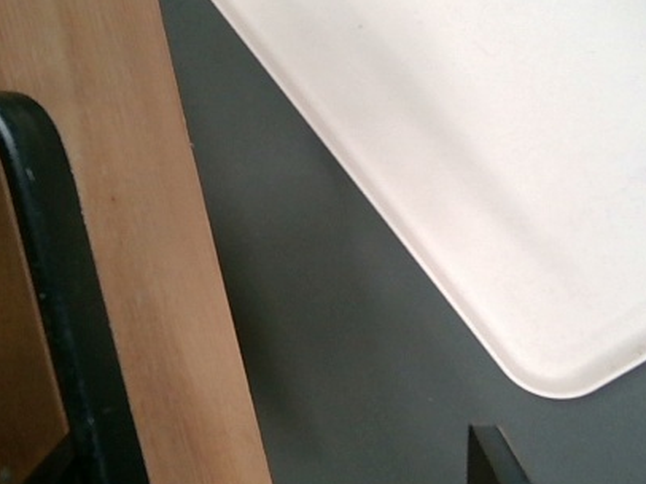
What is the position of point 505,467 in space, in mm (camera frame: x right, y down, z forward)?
(34, 43, 117)

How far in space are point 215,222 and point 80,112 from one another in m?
0.249

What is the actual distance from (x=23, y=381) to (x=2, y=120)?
0.067m

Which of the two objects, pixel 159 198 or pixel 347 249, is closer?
pixel 159 198

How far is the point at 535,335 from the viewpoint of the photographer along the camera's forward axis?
0.357 m

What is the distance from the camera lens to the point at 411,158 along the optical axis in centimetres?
36.8

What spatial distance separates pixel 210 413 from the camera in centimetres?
21.0

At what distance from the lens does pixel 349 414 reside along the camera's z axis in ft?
1.378

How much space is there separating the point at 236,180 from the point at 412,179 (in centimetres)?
12.6

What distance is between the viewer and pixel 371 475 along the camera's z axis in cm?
42.1

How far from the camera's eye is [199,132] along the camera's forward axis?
428mm

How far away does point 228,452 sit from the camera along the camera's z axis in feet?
0.698

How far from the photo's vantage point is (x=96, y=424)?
12.1cm

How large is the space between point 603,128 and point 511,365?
144mm

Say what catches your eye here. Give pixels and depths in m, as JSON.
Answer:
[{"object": "handle", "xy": [58, 276], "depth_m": 0.120}]

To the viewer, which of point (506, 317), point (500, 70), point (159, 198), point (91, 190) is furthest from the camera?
point (506, 317)

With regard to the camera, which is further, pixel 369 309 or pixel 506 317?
pixel 369 309

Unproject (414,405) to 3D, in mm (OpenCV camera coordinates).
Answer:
(59, 105, 399)
